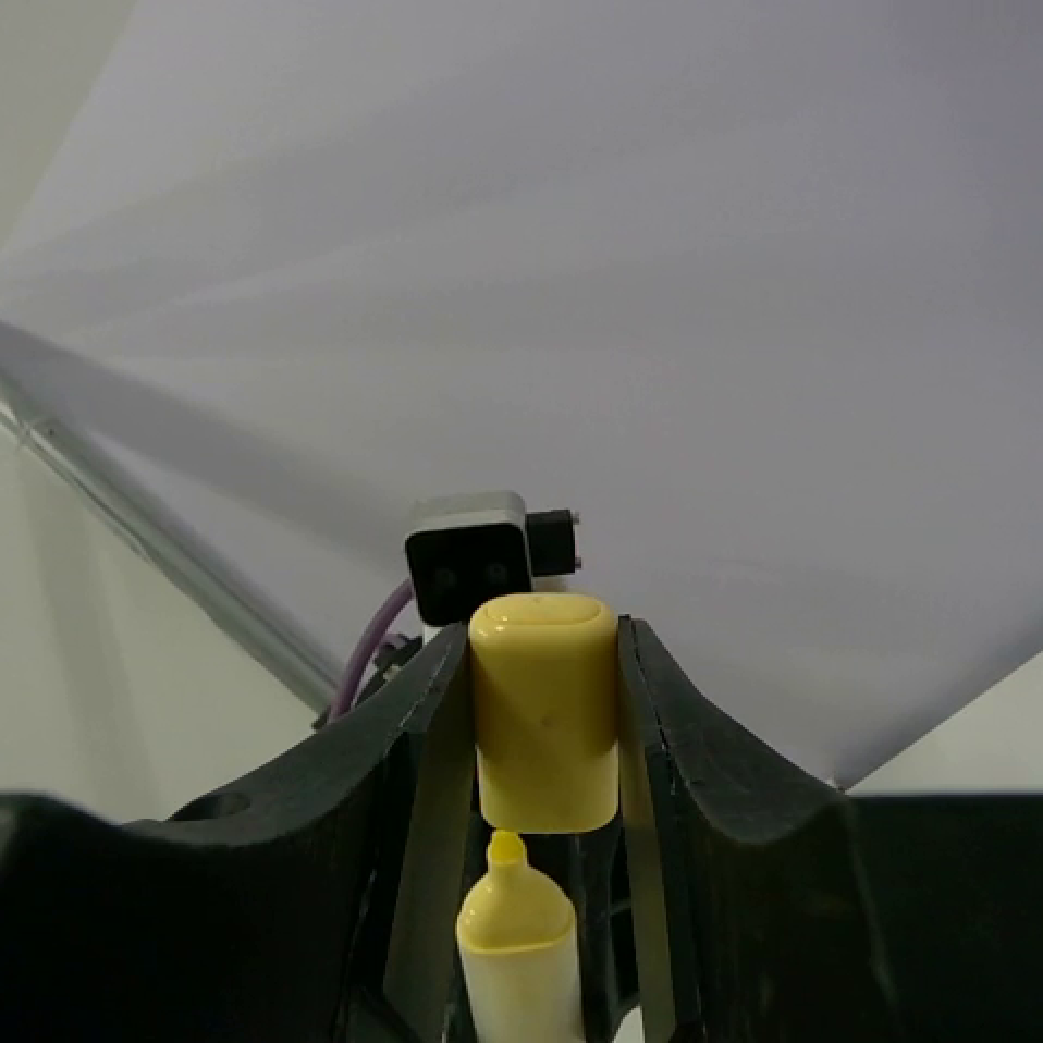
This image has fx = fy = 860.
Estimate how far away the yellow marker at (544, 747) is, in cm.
13.7
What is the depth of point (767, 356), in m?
0.705
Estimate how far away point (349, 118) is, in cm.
70.9
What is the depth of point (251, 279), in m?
0.777
